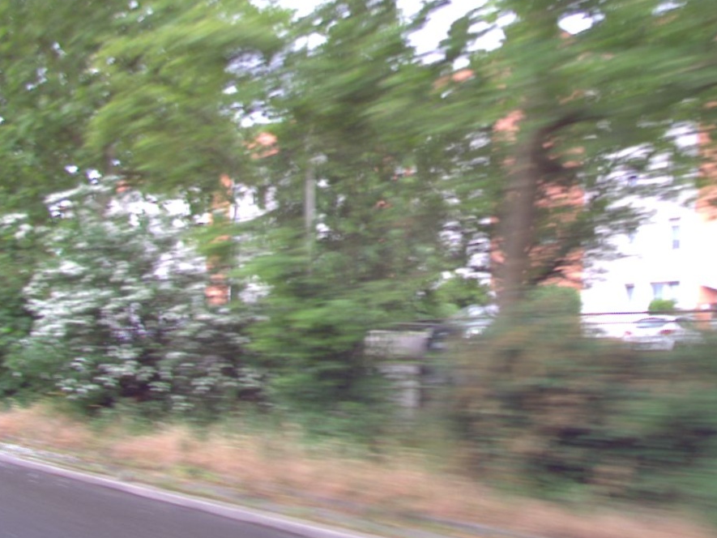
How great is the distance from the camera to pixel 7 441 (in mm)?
12305

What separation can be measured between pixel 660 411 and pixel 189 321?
653 centimetres

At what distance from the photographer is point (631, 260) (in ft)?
41.3

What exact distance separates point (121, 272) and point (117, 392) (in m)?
1.57

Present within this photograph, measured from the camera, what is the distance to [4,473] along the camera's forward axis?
1070 centimetres

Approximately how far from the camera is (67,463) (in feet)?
34.8

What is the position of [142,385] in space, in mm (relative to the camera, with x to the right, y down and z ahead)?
(-2828, 1511, 11083)

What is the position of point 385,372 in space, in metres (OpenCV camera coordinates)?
(0.29, 1.04, 8.34)

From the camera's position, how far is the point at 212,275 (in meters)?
9.59

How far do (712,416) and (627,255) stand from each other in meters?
7.88

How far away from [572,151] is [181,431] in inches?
271

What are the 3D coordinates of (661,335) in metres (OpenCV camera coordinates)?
(2.23, 0.47, 5.72)

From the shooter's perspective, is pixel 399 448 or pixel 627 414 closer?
pixel 627 414

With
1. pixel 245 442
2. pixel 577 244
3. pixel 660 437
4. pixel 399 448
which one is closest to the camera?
pixel 660 437

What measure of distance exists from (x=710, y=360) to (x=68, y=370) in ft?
29.3

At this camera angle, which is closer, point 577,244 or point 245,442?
point 245,442

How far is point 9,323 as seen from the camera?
13.8 metres

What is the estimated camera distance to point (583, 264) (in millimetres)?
13786

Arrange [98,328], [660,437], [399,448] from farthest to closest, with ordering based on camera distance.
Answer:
[98,328] > [399,448] > [660,437]

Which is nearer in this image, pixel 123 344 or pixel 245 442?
pixel 245 442

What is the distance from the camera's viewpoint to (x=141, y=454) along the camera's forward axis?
938 centimetres

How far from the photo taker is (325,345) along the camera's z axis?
8041mm

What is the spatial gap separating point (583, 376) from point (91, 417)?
833cm
